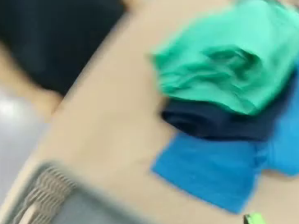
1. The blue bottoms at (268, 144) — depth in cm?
40.9 cm
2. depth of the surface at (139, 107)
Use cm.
52.4 cm
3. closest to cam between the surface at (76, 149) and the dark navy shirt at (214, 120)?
the dark navy shirt at (214, 120)
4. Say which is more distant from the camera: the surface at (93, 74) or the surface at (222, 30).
the surface at (93, 74)
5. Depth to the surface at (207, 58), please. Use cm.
40.5 cm
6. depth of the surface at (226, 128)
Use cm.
38.7 cm
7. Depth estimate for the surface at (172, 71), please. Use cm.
45.3 cm
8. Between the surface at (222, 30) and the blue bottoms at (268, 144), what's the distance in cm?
17.8 cm
